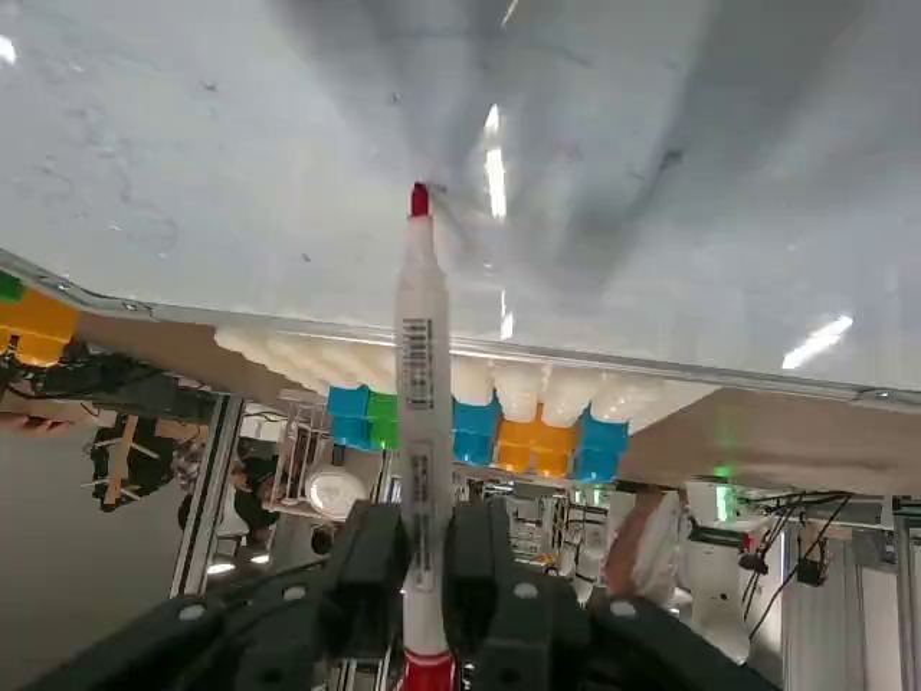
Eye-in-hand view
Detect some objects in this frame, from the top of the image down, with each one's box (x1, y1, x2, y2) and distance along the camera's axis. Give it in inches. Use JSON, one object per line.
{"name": "orange plastic bin", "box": [0, 289, 78, 367], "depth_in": 15.8}
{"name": "blue plastic bin", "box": [327, 386, 370, 417], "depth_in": 16.3}
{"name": "blue plastic bin", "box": [453, 394, 501, 439], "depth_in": 15.8}
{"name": "orange plastic bin", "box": [496, 406, 577, 478], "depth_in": 18.0}
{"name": "blue plastic bin", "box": [580, 412, 629, 455], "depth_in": 15.3}
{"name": "blue plastic bin", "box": [331, 417, 378, 451], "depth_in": 16.6}
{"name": "blue plastic bin", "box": [453, 430, 492, 466], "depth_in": 16.1}
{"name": "blue plastic bin", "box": [570, 448, 620, 482], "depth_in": 15.6}

